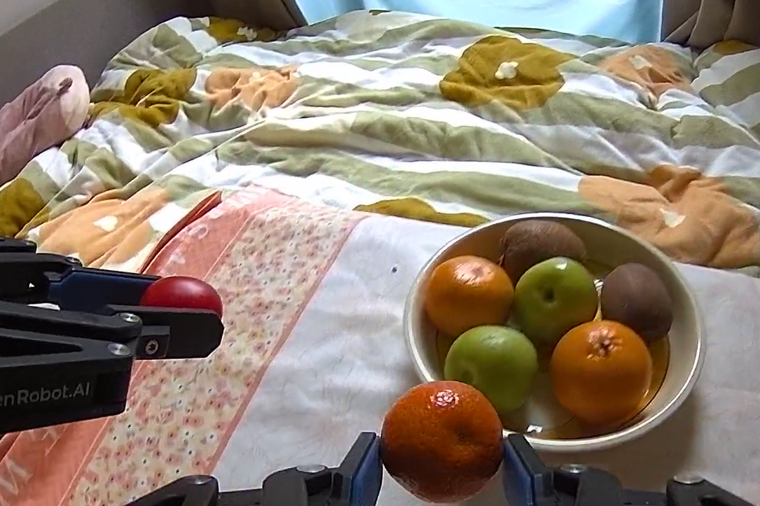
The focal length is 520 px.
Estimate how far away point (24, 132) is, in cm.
82.9
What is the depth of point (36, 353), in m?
0.106
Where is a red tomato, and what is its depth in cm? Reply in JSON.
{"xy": [167, 291], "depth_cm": 18.8}
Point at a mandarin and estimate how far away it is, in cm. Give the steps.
Location: (439, 436)
Edges: (441, 381), (441, 502)
Apparent size = 502 − 381 = 121 px
True size ≈ 3.3 cm
Distance from the camera = focal length × true size / apparent size = 520 × 3.3 / 121 = 14.2 cm
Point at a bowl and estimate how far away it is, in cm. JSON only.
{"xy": [606, 250], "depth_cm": 39.0}
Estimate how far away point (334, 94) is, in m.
1.004
